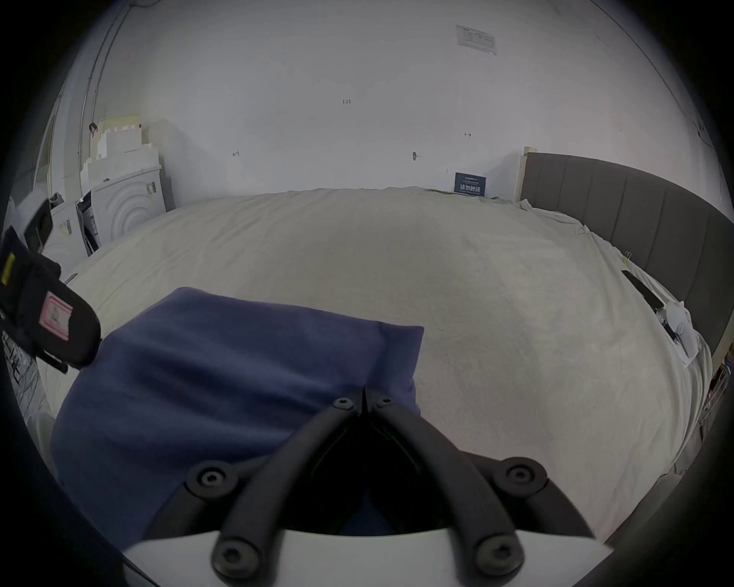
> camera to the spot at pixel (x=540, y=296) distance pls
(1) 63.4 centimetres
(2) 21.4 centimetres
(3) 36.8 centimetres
(2)
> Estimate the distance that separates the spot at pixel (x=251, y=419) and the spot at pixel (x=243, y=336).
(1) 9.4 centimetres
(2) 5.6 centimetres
(2)
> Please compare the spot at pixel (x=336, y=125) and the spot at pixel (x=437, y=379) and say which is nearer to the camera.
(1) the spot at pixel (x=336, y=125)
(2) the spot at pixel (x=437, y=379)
(2)
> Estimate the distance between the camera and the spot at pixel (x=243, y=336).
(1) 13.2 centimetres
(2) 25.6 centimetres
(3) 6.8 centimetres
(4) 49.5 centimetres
(1)
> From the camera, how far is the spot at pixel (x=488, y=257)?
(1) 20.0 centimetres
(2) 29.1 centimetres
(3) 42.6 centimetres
(2)
